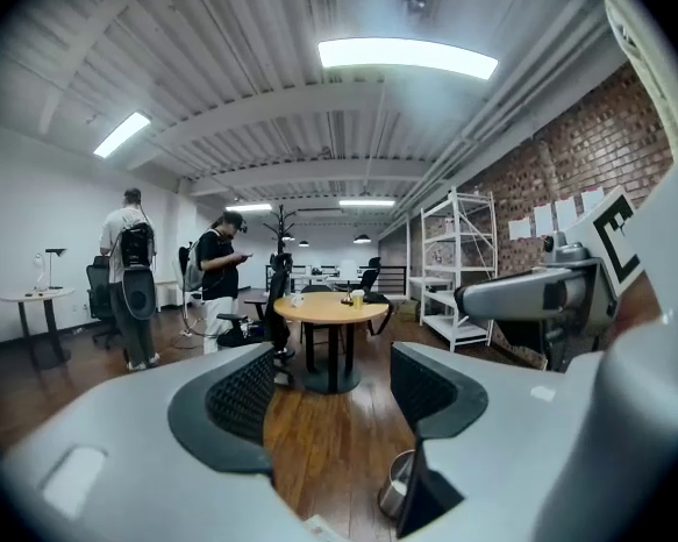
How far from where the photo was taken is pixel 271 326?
4.217 ft

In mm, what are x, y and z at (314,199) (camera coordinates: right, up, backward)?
(-671, 1993, -4609)

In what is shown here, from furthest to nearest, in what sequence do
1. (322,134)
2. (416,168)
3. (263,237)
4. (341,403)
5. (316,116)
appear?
(263,237)
(416,168)
(322,134)
(316,116)
(341,403)

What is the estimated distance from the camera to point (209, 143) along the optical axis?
1.93 m

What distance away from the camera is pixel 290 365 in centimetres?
166.0

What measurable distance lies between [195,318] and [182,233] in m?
1.86

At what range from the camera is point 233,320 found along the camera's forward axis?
116.0 cm

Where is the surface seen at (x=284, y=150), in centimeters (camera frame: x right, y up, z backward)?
(-89.5, 199.6, -245.7)

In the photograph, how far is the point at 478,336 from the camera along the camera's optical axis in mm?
1886

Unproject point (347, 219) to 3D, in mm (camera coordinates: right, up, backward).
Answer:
(248, 1533, -5045)

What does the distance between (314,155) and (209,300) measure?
108.70 inches

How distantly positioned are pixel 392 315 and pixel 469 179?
8.975ft

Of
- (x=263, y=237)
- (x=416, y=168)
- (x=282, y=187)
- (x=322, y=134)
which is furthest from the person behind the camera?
(x=263, y=237)

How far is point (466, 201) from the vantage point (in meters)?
1.81

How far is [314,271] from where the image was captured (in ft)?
13.84

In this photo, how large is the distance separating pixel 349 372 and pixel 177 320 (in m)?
3.02

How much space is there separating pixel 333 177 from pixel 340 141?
2.185 feet

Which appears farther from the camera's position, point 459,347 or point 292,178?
point 292,178

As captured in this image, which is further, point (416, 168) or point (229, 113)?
point (416, 168)

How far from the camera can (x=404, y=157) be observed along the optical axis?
2.69 metres

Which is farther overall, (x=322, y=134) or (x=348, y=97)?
(x=322, y=134)

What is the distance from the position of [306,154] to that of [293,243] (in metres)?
3.06

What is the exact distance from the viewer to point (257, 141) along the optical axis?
211.9 centimetres
